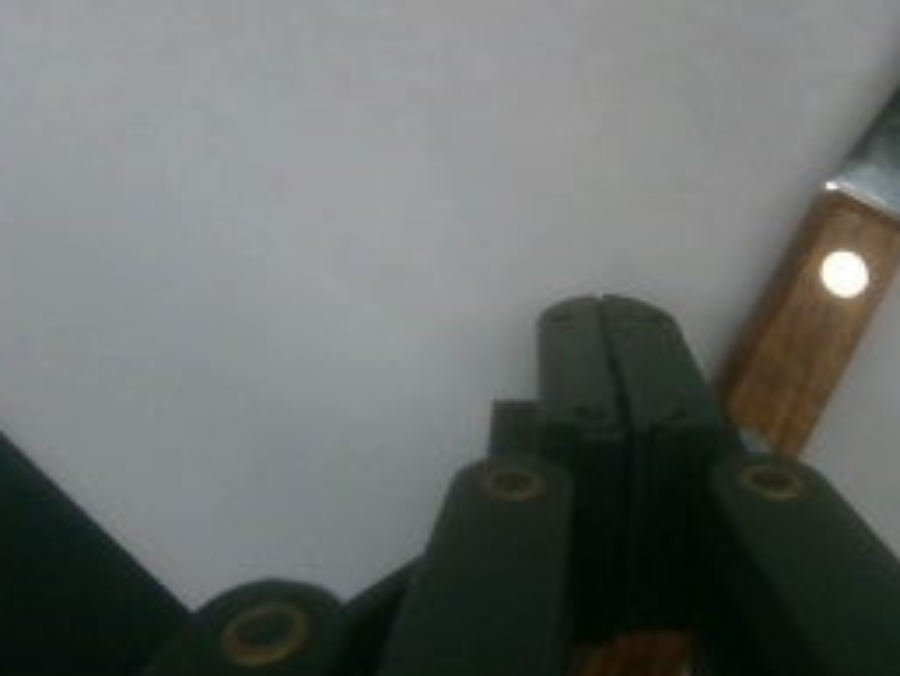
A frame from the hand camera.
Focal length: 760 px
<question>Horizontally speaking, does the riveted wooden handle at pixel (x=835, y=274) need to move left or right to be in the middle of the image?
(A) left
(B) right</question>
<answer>(A) left</answer>
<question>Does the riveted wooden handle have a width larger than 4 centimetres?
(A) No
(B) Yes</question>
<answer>(A) No</answer>
